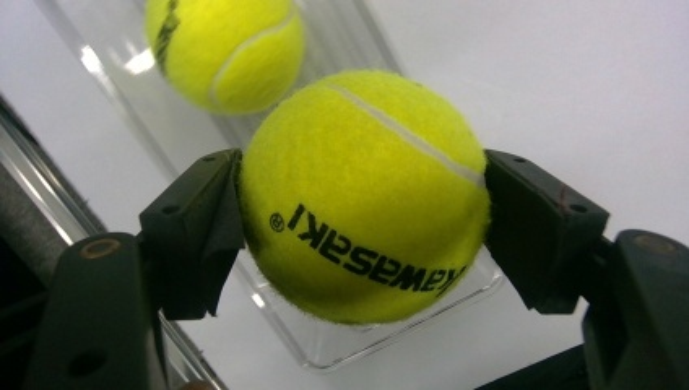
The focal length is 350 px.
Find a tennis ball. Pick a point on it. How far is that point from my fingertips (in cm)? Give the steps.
Where the fingertips would meet: at (360, 179), depth ≈ 10.8 cm
Tennis ball: at (364, 200), depth ≈ 6.4 cm
Ahead = object depth − fingertip depth = 6.4 − 10.8 = -4.4 cm
Right of the fingertips ≈ -0.1 cm
Down from the fingertips ≈ 0.6 cm
Total distance = √(ahead² + right² + down²) = √((-4.4)² + (-0.1)² + 0.6²) = 4.4 cm
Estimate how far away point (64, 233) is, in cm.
21.5
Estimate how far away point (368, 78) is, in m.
0.074
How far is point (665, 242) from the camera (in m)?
0.064
